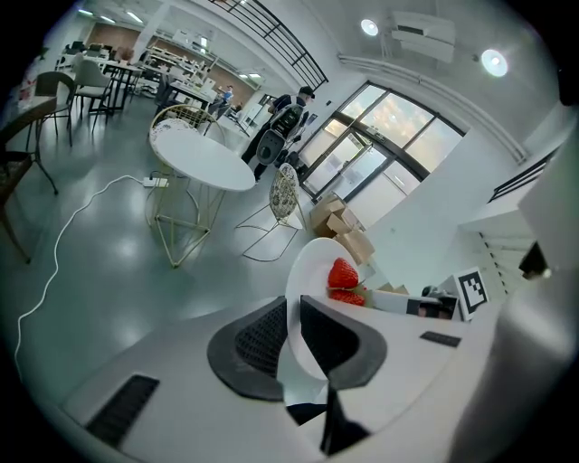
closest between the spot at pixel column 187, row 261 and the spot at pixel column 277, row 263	the spot at pixel column 187, row 261
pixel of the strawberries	column 344, row 276
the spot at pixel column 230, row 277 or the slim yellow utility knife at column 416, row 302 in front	not in frame
